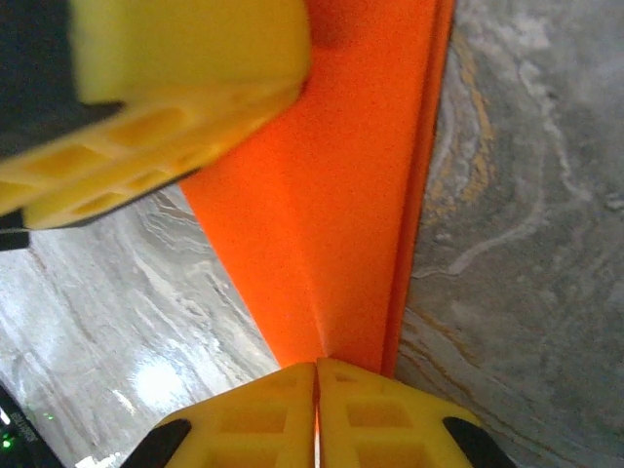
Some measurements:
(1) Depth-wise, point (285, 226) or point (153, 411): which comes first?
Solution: Point (285, 226)
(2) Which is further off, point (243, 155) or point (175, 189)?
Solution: Point (175, 189)
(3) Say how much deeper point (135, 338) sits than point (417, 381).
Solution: Approximately 8.0 cm
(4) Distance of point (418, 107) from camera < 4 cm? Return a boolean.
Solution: False
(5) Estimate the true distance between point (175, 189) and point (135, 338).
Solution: Approximately 8.2 cm
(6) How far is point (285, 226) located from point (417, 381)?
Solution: Approximately 4.6 cm
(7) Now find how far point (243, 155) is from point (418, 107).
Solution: Approximately 4.4 cm
